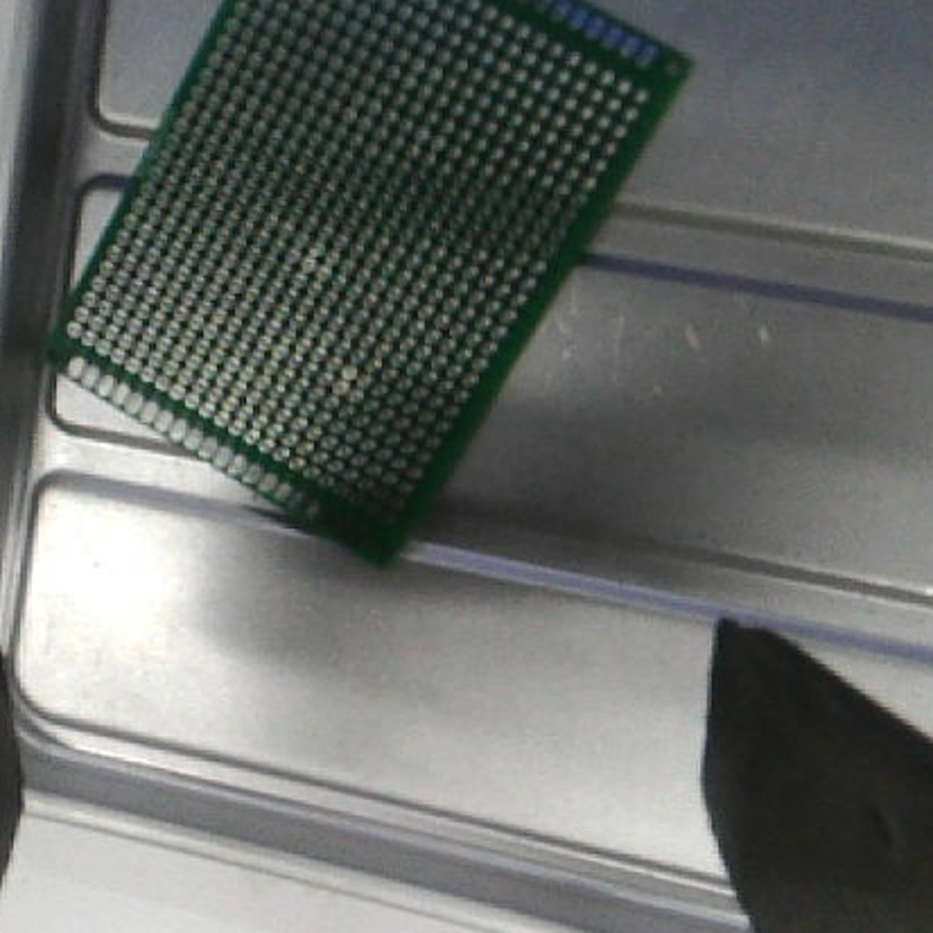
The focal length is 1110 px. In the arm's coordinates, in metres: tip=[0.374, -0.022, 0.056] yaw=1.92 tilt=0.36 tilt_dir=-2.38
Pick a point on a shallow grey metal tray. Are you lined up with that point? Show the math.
Shallow grey metal tray: pixel (785, 412)
Spot straight below the gripper: (411, 631)
Gap right in the picture ≈ 0.051 m
Gap up in the picture ≈ 0.030 m
Picture right, in the arm's axes = (cos(yaw), sin(yaw)) = (cos(1.92), sin(1.92)) = (-0.342, 0.940)
Picture up, in the arm's axes = (-sin(yaw), cos(yaw)) = (-0.940, -0.342)
Move = gap right × picture right + gap up × picture up = 0.051 × (-0.342, 0.940) + 0.030 × (-0.940, -0.342) = (-0.046, 0.038) m
Target = tip + move = (0.374, -0.022) + (-0.046, 0.038) = (0.328, 0.016) m
Distance to move = √((-0.046)² + 0.038²) = 0.060 m
Lined up (within 0.02 m)? 0.060 ≥ 0.02, so no
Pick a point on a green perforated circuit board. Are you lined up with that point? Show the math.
Green perforated circuit board: pixel (403, 132)
Spot straight below the gripper: (411, 631)
Gap right in the picture ≈ 0.000 m
Gap up in the picture ≈ 0.070 m
Picture right, in the arm's axes = (cos(yaw), sin(yaw)) = (cos(1.92), sin(1.92)) = (-0.342, 0.940)
Picture up, in the arm's axes = (-sin(yaw), cos(yaw)) = (-0.940, -0.342)
Move = gap right × picture right + gap up × picture up = 0.000 × (-0.342, 0.940) + 0.070 × (-0.940, -0.342) = (-0.066, -0.024) m
Target = tip + move = (0.374, -0.022) + (-0.066, -0.024) = (0.308, -0.046) m
Distance to move = √((-0.066)² + (-0.024)²) = 0.070 m
Lined up (within 0.02 m)? 0.070 ≥ 0.02, so no
